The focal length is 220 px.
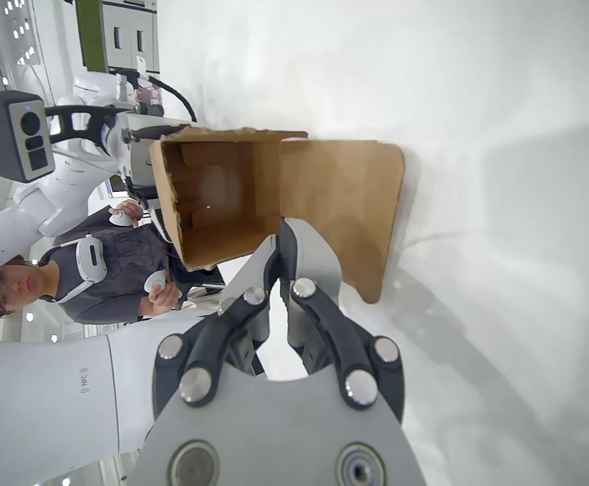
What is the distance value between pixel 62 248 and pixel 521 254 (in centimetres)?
111.5

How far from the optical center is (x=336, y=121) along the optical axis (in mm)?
116

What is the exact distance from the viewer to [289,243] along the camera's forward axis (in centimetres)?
10.2

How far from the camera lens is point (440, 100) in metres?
0.074

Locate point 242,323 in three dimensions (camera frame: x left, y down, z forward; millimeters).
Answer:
(16, 32, 75)

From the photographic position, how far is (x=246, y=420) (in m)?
0.051

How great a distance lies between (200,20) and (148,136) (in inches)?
7.33

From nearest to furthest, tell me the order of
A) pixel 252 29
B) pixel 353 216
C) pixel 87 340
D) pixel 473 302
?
pixel 473 302 → pixel 353 216 → pixel 252 29 → pixel 87 340

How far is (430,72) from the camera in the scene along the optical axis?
0.075m

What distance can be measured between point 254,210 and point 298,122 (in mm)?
98

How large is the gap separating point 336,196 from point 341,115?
4.3 cm

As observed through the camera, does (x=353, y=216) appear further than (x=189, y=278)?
No

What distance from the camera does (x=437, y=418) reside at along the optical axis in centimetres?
9.7

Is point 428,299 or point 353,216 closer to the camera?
point 428,299

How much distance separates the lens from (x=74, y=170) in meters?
0.326

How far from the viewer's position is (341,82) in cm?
10.8

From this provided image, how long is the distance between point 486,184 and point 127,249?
3.243ft

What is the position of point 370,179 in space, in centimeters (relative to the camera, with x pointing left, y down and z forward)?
(-4.0, -2.5, 10.4)

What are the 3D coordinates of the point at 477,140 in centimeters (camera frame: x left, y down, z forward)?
(-6.3, -3.0, 6.8)

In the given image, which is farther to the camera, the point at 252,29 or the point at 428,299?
the point at 252,29

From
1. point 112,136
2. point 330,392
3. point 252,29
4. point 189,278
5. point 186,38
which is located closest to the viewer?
point 330,392

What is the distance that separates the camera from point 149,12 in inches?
43.25

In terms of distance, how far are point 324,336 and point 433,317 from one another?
5.6cm
